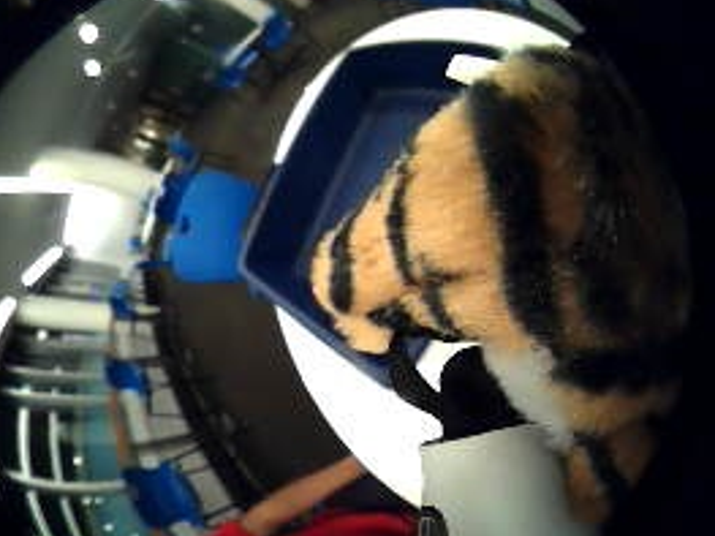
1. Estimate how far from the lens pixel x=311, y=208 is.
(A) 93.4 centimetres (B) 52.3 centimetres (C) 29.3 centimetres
(C)
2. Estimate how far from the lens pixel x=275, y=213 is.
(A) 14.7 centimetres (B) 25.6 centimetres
(B)
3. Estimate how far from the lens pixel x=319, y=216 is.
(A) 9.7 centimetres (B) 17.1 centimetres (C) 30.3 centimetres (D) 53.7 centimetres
(C)
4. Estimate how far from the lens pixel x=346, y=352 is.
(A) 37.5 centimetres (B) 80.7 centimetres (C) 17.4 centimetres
(C)
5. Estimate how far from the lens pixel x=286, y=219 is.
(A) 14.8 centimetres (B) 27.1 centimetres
(B)
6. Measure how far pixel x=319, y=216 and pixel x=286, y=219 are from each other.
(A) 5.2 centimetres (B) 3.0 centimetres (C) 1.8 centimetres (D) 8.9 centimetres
(A)
